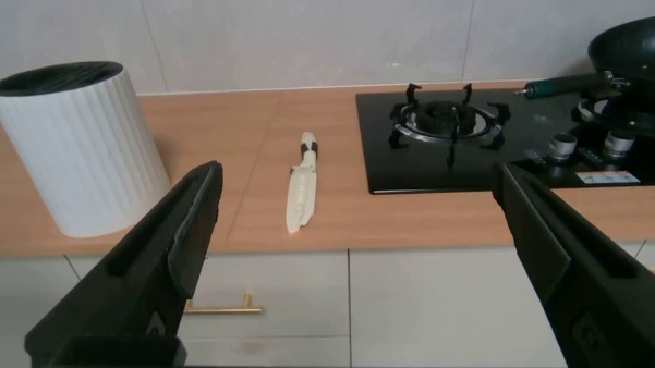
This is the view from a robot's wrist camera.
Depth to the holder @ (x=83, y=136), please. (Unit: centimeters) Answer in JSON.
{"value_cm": 41.3}
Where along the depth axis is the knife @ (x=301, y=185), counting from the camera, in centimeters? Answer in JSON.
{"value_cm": 50.8}
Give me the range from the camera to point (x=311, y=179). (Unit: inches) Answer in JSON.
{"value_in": 20.7}
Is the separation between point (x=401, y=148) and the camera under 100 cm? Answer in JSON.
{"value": true}
